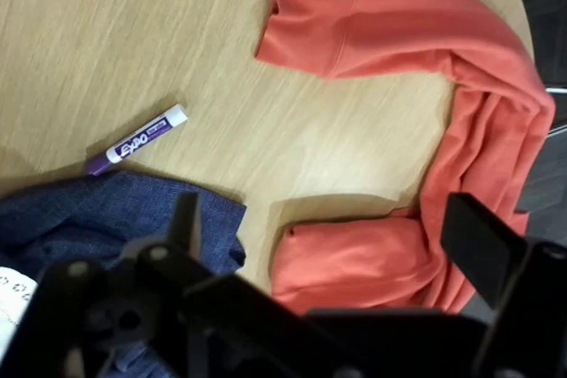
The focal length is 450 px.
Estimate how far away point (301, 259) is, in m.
0.572
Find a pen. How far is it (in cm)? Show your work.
Location: (136, 140)
Edges: (87, 171), (183, 111)
Apparent span = sqrt((183 - 87)^2 + (171 - 111)^2) = 113 px
Real span: about 11.5 cm
Distance = focal length * real span / apparent span = 450 * 11.5 / 113 = 45.8 cm
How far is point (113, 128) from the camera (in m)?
0.456
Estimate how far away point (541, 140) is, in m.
0.537
